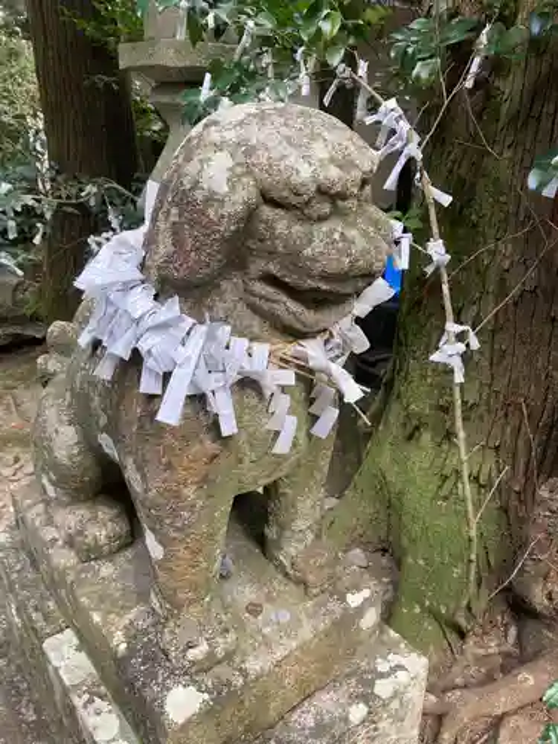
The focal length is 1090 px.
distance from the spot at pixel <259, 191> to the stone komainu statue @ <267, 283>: 0.11 meters
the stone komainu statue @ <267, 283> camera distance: 1.17 meters
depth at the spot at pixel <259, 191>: 1.11 meters
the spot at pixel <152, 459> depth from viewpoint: 1.21 meters
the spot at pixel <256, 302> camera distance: 1.18 meters
